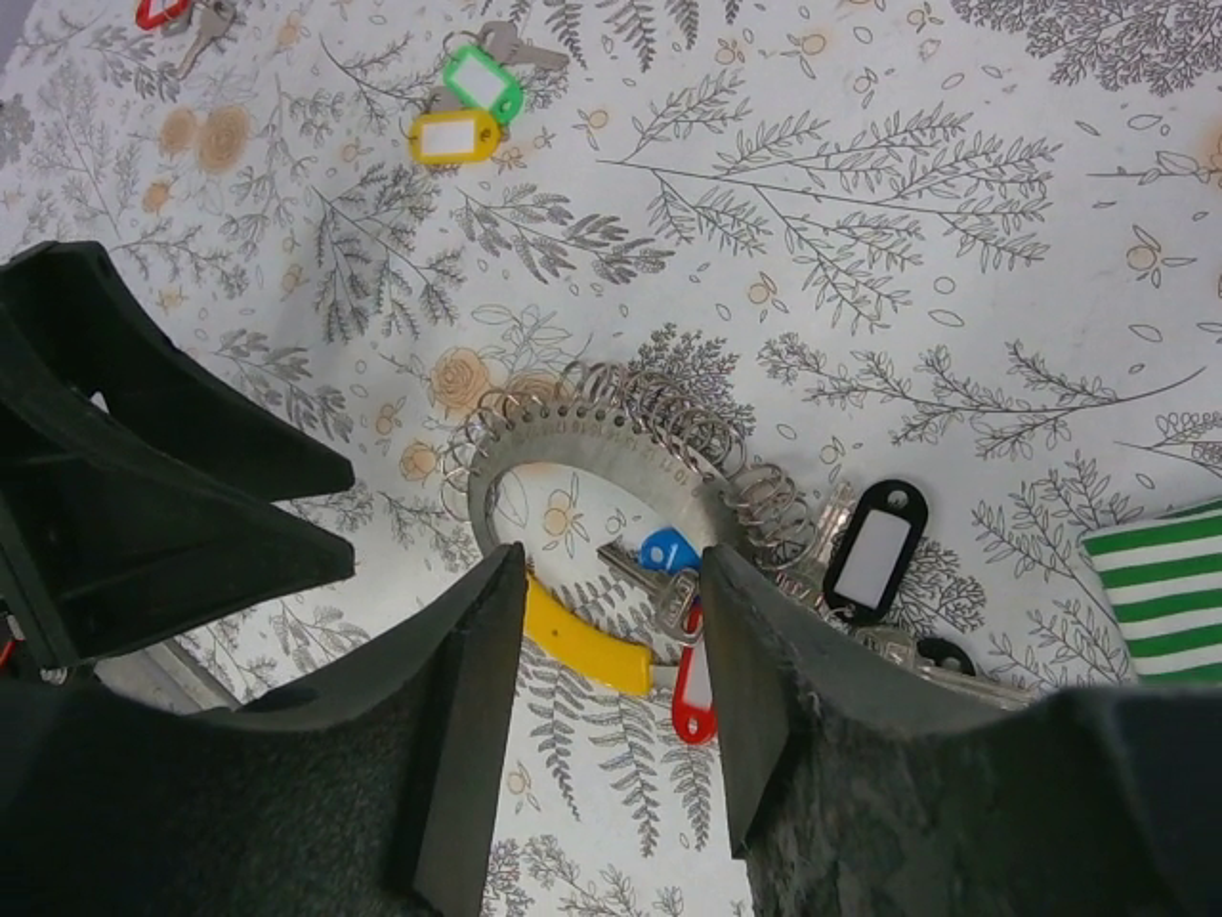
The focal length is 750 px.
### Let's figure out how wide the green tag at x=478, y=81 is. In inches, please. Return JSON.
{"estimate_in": 0.9}

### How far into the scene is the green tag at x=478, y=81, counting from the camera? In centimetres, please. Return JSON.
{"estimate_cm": 33.1}

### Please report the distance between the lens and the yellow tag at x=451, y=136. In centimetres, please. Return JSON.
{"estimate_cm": 33.2}

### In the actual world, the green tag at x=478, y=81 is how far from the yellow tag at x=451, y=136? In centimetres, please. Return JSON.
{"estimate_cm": 2.8}

